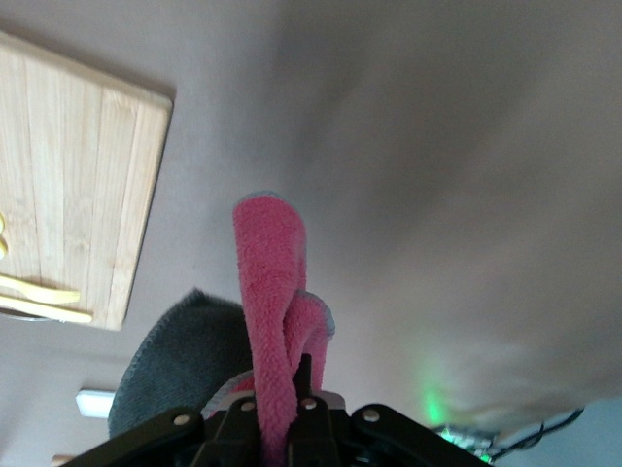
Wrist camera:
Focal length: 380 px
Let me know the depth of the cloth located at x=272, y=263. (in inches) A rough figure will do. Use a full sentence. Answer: The cloth located at x=272, y=263 has a depth from the camera of 6in.
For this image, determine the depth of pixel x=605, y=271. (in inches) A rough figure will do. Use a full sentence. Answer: From where the picture was taken, pixel x=605, y=271 is about 16in away.
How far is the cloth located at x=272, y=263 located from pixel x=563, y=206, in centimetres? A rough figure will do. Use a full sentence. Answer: The estimated distance from pixel x=563, y=206 to the cloth located at x=272, y=263 is 31cm.
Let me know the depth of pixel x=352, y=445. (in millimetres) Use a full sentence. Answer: The distance from the camera to pixel x=352, y=445 is 106mm.
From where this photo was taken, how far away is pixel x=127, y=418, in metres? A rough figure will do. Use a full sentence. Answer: The range from the camera to pixel x=127, y=418 is 0.17m.
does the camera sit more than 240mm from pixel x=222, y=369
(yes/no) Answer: No.
